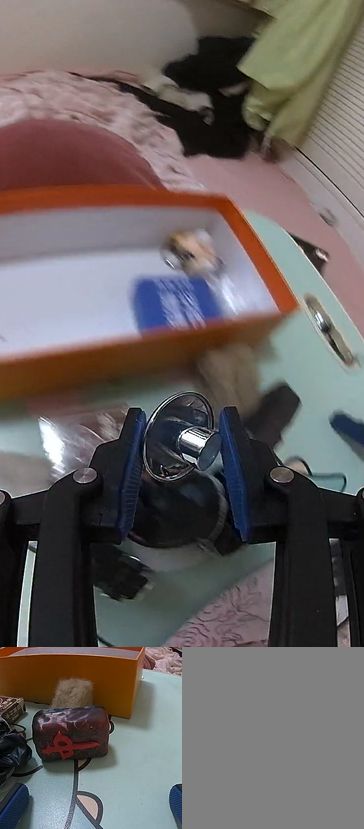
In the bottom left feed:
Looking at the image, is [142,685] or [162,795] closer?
[162,795]

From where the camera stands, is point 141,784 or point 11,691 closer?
point 141,784

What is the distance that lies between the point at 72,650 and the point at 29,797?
254 millimetres

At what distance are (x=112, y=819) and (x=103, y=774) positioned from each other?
0.04m

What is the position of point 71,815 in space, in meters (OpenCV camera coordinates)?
(-0.013, 0.052, 0.104)

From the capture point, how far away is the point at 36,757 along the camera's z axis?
0.474 feet

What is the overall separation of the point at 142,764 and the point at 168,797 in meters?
0.04

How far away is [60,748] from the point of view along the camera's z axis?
4.89 inches

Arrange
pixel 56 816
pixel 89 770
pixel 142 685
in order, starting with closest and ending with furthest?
pixel 56 816, pixel 89 770, pixel 142 685

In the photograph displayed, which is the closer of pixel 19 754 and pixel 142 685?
pixel 19 754

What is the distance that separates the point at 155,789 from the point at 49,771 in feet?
0.28

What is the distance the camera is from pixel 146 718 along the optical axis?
0.18m

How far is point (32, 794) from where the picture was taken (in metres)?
0.12

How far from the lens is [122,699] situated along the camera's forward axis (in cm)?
16.7

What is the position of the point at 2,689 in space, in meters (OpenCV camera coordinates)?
(-0.129, -0.069, 0.211)

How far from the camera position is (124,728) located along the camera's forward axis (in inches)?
6.66

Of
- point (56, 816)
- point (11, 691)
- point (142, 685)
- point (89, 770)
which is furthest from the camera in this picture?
point (142, 685)

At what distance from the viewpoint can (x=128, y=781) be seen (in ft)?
0.40

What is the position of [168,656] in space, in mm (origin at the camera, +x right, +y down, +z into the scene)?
(453, -488, 835)

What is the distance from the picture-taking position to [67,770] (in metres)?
0.13

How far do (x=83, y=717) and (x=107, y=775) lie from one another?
0.158 feet

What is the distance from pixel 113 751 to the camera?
0.481ft
